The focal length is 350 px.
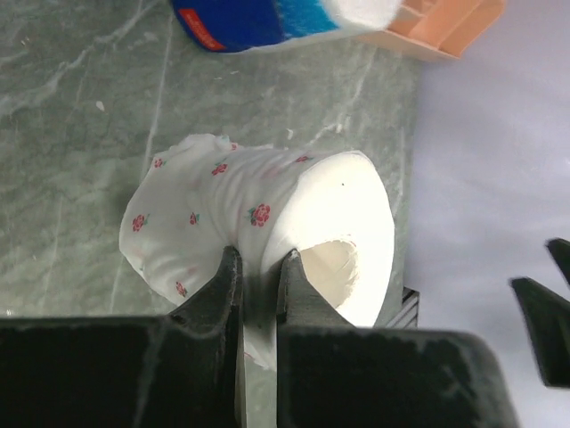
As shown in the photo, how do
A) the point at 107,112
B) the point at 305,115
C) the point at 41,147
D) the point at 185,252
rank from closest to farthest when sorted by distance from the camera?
the point at 185,252, the point at 41,147, the point at 107,112, the point at 305,115

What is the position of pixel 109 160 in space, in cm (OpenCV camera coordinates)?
(-10.5, -3.3, 20.9)

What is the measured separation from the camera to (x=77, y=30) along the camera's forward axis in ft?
0.60

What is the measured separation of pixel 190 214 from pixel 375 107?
0.33 meters

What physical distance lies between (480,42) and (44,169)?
0.54m

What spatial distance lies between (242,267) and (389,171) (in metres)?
0.39

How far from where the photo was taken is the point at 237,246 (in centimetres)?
13.7

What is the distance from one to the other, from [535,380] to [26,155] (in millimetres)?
708

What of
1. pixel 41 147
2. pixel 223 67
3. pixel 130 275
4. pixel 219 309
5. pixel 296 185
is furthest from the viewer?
pixel 223 67

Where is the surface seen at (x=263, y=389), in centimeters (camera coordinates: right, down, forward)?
(-2.2, 17.9, 35.9)

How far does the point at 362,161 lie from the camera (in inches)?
6.16

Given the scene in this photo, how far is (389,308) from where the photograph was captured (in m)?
0.57

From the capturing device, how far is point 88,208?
0.672 ft

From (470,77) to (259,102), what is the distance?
0.37 meters

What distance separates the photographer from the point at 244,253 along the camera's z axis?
132 millimetres

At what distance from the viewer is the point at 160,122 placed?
0.23 meters

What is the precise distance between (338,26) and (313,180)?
0.09 metres

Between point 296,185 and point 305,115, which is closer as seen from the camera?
point 296,185

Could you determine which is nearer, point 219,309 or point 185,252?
point 219,309

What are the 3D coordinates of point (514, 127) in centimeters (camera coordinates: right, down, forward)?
(31.7, -12.2, 47.5)

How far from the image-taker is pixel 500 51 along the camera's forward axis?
1.519 feet

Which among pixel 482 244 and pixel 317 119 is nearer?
pixel 317 119

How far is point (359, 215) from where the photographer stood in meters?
0.17
